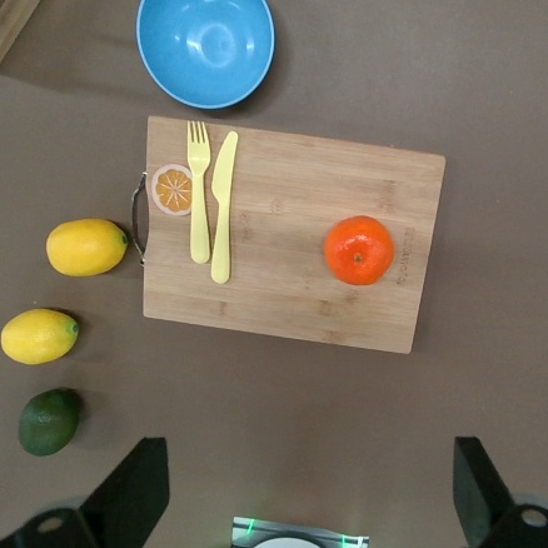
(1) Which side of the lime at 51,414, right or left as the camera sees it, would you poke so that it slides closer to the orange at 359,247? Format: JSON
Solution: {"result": "left"}
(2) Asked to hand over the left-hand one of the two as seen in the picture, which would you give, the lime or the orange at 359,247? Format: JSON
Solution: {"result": "the lime"}
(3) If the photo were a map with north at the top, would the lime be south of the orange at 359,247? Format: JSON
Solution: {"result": "yes"}
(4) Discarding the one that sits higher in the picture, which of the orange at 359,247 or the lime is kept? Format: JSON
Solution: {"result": "the lime"}
